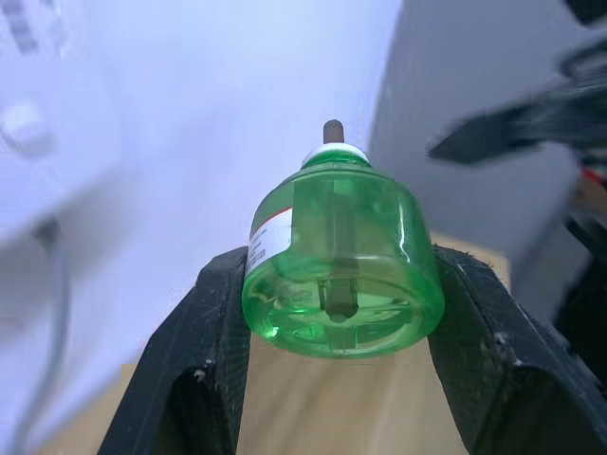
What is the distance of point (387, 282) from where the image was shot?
0.070 m

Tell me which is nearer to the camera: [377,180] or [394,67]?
[377,180]

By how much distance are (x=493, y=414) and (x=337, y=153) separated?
7.0 centimetres

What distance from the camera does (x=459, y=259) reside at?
3.11 inches

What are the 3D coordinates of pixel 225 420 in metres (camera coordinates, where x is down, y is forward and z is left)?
(0.033, 0.063, 0.013)

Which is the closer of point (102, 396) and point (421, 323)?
point (421, 323)

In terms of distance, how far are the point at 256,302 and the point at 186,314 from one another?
0.015 meters

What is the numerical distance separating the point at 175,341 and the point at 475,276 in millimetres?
57

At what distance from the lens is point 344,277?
6.9 centimetres

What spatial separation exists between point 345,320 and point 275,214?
0.028 m

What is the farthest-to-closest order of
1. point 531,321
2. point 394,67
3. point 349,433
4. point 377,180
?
1. point 394,67
2. point 349,433
3. point 377,180
4. point 531,321

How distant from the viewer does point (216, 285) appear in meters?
0.075

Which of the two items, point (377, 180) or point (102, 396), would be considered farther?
point (102, 396)

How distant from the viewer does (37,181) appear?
0.546 ft

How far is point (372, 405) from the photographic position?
1.013 feet

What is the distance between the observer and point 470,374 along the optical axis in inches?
2.64

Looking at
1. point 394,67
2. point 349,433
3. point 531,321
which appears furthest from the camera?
point 394,67

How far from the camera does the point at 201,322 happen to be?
0.065m

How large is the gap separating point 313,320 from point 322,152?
0.047 meters

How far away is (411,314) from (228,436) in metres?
0.042

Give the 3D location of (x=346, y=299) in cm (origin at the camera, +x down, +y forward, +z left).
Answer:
(1.4, 7.5, -0.9)

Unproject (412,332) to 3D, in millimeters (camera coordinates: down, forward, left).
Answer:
(23, 82, -24)

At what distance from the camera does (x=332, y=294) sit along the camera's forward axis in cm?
7.4
